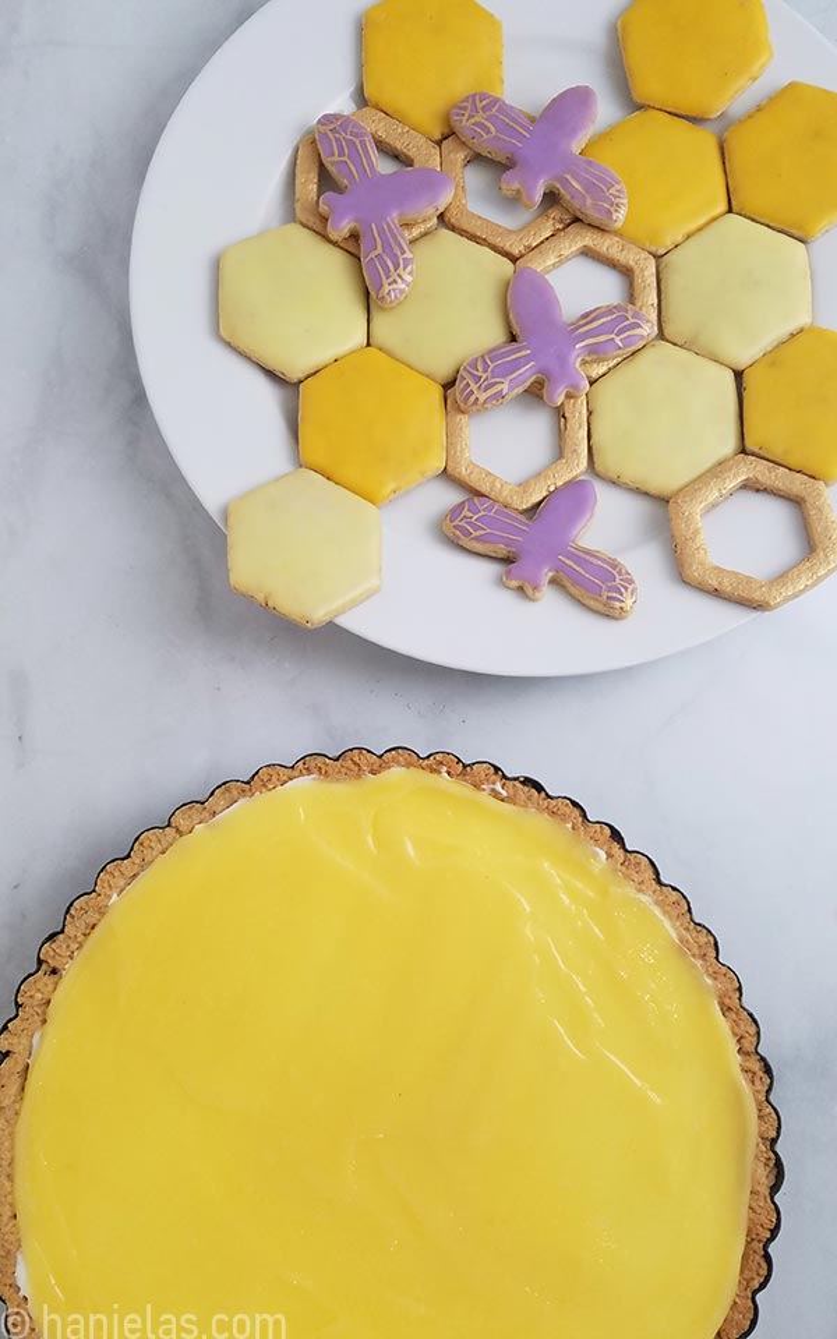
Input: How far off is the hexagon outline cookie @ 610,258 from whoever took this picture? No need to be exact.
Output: 66 centimetres
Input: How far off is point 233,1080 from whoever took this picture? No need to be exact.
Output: 58 centimetres
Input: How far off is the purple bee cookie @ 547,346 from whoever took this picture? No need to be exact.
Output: 65 centimetres
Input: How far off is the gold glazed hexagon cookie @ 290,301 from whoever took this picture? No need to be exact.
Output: 65 centimetres
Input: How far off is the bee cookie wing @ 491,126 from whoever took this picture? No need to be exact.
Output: 66 centimetres
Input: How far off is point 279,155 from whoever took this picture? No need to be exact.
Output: 67 centimetres
